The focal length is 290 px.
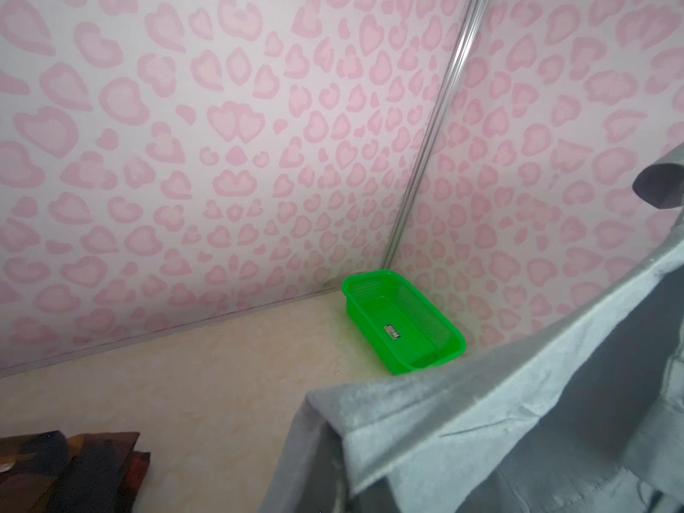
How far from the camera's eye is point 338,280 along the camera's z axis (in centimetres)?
108.0

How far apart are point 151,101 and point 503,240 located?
880mm

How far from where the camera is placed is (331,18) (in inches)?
24.50

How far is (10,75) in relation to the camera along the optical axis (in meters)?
0.425

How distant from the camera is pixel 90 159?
0.522m

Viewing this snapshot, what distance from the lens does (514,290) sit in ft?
2.616

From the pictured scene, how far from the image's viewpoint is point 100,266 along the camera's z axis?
2.025 ft

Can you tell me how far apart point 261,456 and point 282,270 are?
466 mm

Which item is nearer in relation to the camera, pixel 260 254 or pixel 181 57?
pixel 181 57

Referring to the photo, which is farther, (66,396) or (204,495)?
(66,396)

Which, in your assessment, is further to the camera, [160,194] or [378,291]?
[378,291]

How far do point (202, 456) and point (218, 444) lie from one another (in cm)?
3.2

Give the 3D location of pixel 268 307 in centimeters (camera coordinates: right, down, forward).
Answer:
(-23.3, 15.2, 91.1)

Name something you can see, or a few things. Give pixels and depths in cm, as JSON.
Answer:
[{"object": "green basket", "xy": [428, 311], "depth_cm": 95.4}, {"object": "plaid shirt", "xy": [47, 470], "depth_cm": 41.9}]

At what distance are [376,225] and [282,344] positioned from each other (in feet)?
1.643

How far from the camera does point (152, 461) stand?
0.534 m

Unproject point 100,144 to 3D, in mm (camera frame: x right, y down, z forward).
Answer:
(-432, -187, 519)

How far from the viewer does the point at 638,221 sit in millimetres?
582
